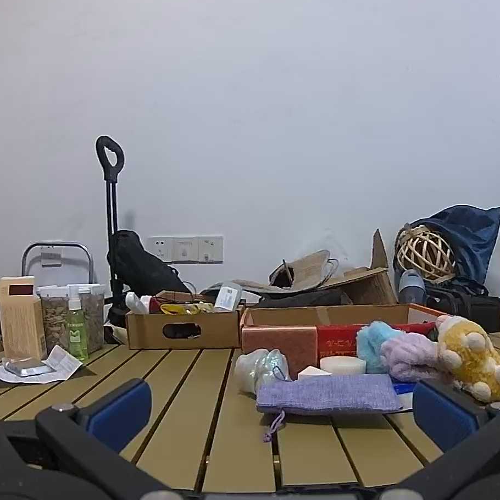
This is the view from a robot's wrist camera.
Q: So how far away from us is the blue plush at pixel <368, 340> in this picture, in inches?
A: 20.2 in.
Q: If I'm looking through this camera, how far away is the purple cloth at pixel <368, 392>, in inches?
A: 14.8 in.
